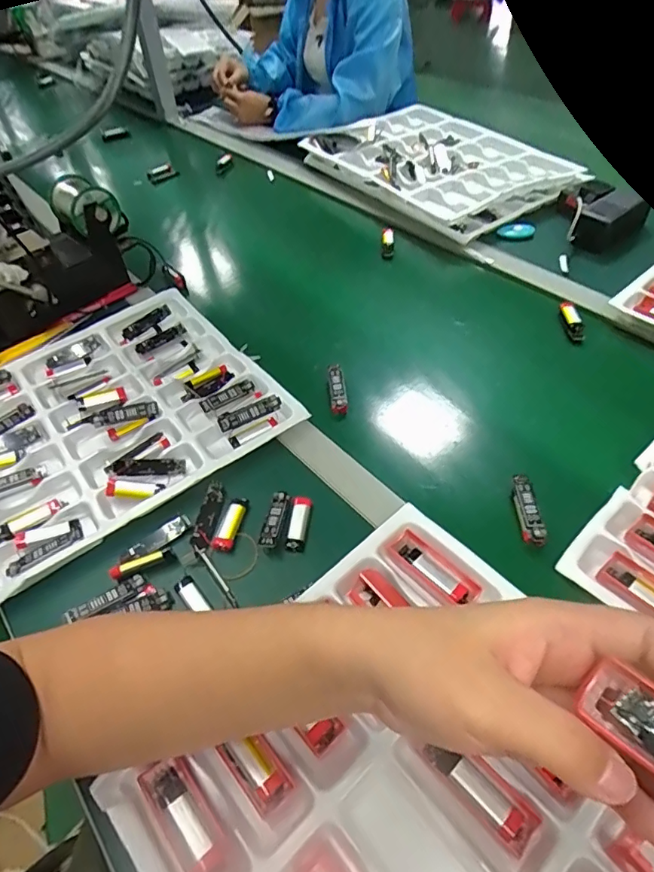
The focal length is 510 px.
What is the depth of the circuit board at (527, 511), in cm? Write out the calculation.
Edges: (518, 474), (538, 547)
Real size ≈ 7.1 cm
Apparent size = √((538 − 518)² + (547 − 474)²) = 76 px
Depth = focal length × real size / apparent size = 510 × 7.1 / 76 = 47.6 cm
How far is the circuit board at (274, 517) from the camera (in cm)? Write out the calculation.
Edges: (283, 492), (266, 550)
Real size ≈ 5.7 cm
Apparent size = √((283 − 266)² + (550 − 492)²) = 60 px
Depth = focal length × real size / apparent size = 510 × 5.7 / 60 = 48.5 cm
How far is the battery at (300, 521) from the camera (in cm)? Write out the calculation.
Edges: (303, 496), (293, 552)
Real size ≈ 5.3 cm
Apparent size = √((303 − 293)² + (552 − 496)²) = 57 px
Depth = focal length × real size / apparent size = 510 × 5.3 / 57 = 47.4 cm
